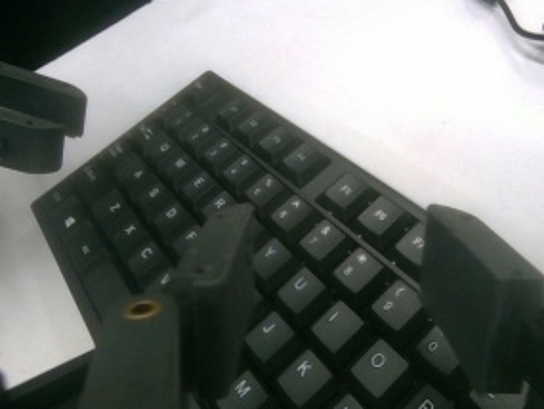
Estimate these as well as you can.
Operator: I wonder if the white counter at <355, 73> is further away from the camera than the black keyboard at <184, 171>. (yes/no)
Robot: yes
